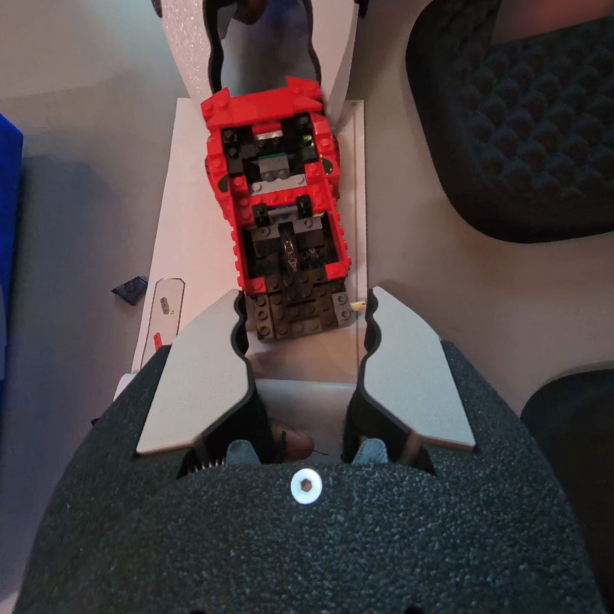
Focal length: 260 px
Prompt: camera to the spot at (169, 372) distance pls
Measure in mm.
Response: 80 millimeters.

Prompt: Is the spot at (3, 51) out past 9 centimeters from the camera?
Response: Yes.

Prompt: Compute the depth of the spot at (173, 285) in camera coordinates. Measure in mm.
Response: 152 millimeters.

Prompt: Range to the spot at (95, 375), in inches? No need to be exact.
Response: 6 inches.

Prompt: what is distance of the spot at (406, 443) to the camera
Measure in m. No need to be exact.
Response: 0.06 meters.

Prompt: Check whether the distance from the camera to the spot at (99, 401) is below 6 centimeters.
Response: No.

